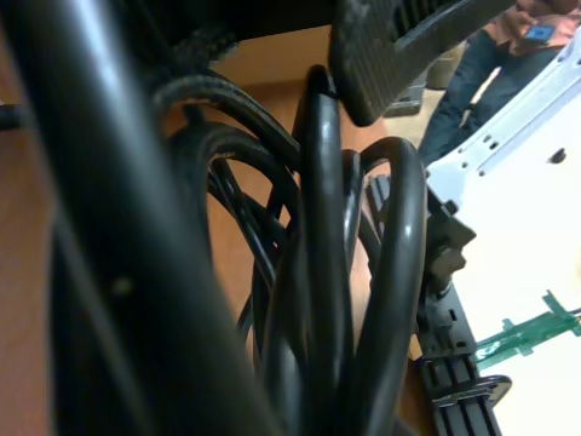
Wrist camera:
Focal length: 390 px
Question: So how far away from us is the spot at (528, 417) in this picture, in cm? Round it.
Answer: 111 centimeters.

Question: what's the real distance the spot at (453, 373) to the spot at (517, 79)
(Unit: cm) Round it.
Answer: 140 centimeters.

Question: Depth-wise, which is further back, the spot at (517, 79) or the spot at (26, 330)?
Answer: The spot at (517, 79).

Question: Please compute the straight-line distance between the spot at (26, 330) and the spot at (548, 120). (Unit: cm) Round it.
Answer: 63 centimeters.

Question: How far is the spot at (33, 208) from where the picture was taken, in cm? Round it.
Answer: 68 centimeters.

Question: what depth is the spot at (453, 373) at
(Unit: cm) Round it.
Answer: 40 centimeters.

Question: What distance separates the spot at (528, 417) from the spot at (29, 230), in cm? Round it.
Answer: 134 centimeters.

